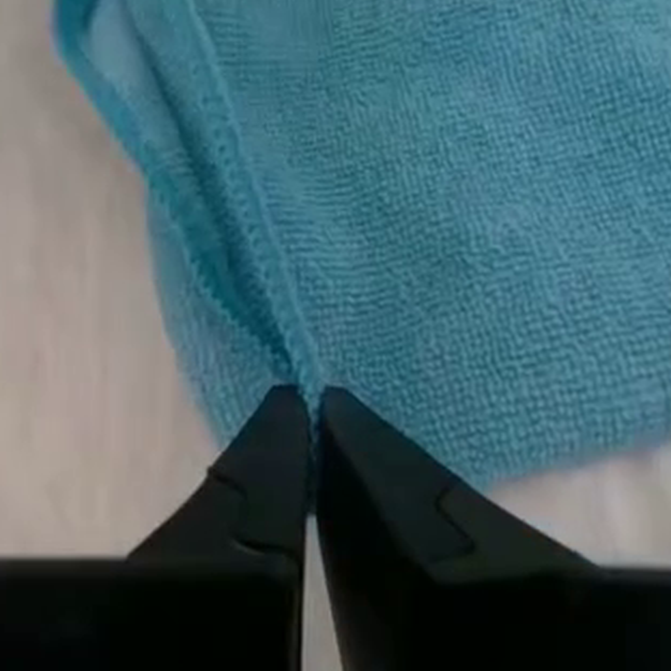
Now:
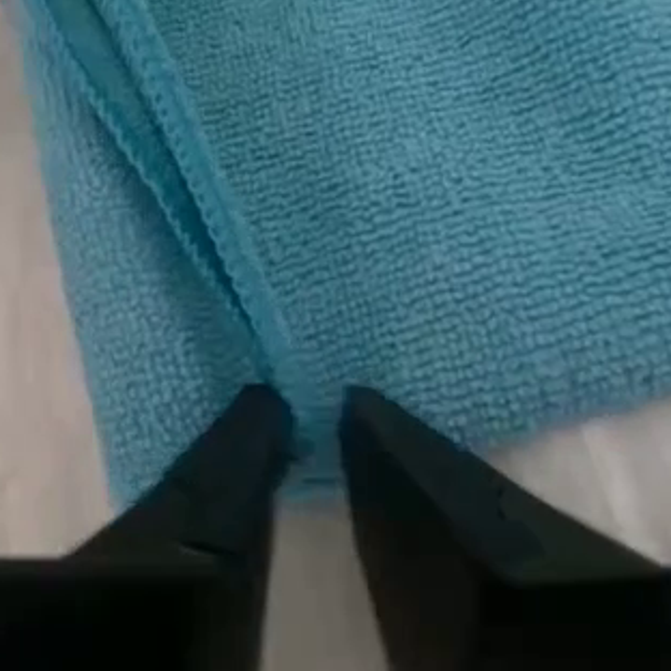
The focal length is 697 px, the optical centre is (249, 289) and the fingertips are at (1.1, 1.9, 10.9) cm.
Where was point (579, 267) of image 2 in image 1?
out of view
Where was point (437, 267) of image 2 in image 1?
[551, 306]
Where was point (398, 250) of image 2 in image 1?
[515, 291]
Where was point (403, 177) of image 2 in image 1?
[517, 233]
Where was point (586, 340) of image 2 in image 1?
out of view
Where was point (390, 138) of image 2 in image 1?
[501, 202]
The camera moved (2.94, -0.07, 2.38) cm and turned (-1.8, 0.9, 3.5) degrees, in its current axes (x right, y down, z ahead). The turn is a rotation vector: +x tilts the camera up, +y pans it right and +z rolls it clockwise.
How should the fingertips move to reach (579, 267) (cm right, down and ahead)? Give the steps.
Same point in image 1: out of view, so can't triangulate
Depth by eye ≈ 10.8 cm
Right of the camera = (x − centre x) × depth ÷ focal length = (579 − 249) × 10.8 ÷ 697 = 5.1 cm
Down from the camera = (y − centre y) × depth ÷ focal length = (267 − 289) × 10.8 ÷ 697 = -0.3 cm
From the fingertips = (right, down, depth) − fingertips = (5.1, -0.3, 10.8) − (1.1, 1.9, 10.9) = (4.0, -2.2, -0.1) cm
Between the fingers? no
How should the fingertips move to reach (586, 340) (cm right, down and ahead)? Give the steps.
Same point in image 1: out of view, so can't triangulate
Depth by eye ≈ 10.5 cm
Right of the camera = (x − centre x) × depth ÷ focal length = (586 − 249) × 10.5 ÷ 697 = 5.1 cm
Down from the camera = (y − centre y) × depth ÷ focal length = (340 − 289) × 10.5 ÷ 697 = 0.8 cm
From the fingertips = (right, down, depth) − fingertips = (5.1, 0.8, 10.5) − (1.1, 1.9, 10.9) = (4.0, -1.1, -0.4) cm
Between the fingers? maybe
